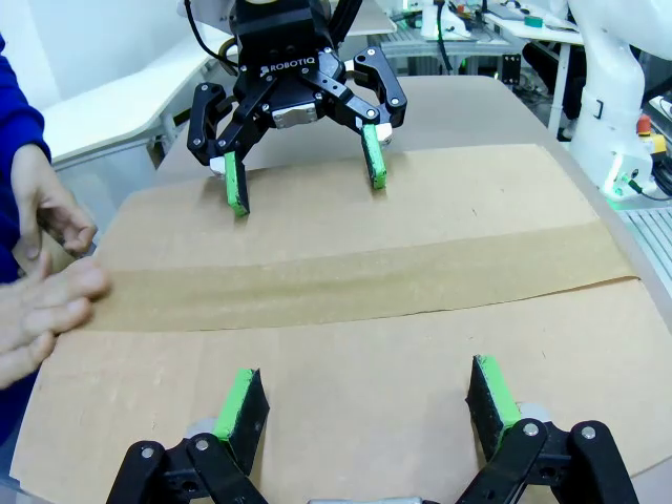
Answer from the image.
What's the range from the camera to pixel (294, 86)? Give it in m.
around 0.253 m
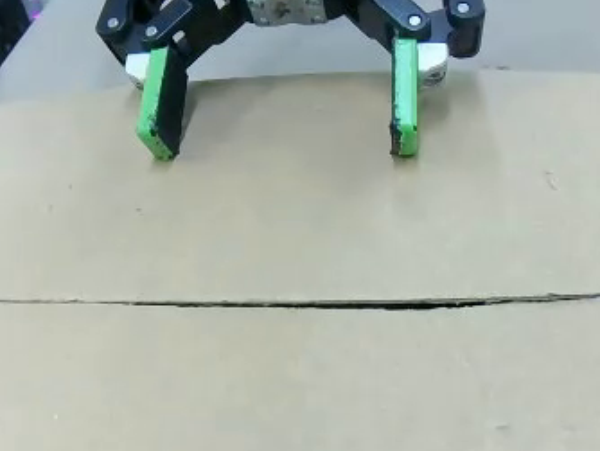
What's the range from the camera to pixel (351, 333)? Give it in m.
around 0.190 m
